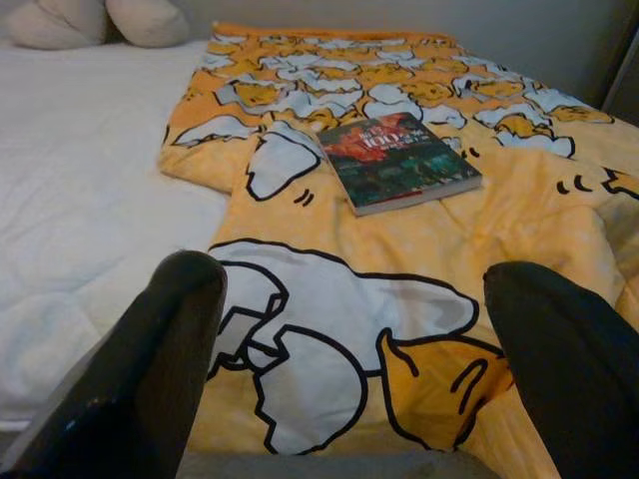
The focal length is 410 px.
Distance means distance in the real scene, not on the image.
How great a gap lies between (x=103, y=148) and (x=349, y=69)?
598 millimetres

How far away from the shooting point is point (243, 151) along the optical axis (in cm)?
51.8

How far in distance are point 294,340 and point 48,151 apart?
19.21 inches

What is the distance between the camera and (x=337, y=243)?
0.40 metres

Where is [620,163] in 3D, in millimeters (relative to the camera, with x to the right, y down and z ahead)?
(403, -105, 551)

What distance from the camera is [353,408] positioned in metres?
0.34

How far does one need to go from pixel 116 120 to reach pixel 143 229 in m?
0.34

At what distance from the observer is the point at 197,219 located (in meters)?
0.45

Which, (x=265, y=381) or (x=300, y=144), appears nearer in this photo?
(x=265, y=381)

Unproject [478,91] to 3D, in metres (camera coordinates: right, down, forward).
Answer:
(0.322, -0.307, 0.838)

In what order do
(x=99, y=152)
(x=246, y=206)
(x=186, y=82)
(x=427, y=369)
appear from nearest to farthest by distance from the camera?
1. (x=427, y=369)
2. (x=246, y=206)
3. (x=99, y=152)
4. (x=186, y=82)

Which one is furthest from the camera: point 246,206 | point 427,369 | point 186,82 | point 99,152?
point 186,82

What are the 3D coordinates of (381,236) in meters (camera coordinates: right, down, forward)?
(0.058, -0.004, 0.399)

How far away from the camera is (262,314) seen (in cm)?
35.1

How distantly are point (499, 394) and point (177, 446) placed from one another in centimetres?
32.8

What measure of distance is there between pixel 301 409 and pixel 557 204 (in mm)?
279

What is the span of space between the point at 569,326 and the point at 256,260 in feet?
1.05

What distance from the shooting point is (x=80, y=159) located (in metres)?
0.57

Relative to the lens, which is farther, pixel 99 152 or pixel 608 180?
pixel 99 152

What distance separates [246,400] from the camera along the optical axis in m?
0.34

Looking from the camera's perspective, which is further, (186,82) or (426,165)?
(186,82)

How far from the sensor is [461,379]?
33.7 cm

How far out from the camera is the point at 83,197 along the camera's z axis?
0.49 m
